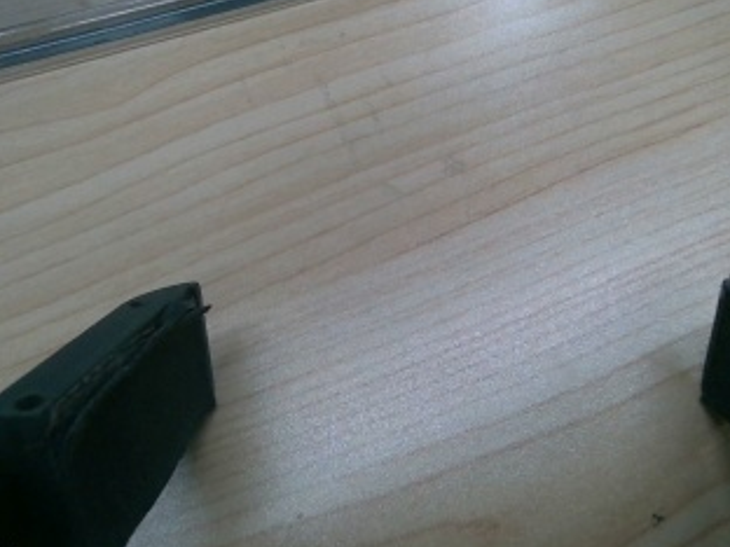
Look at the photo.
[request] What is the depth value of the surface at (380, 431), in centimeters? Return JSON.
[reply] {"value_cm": 9.5}
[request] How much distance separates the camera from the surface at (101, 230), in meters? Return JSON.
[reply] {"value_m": 0.120}
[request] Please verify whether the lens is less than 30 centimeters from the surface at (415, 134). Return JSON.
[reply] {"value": true}
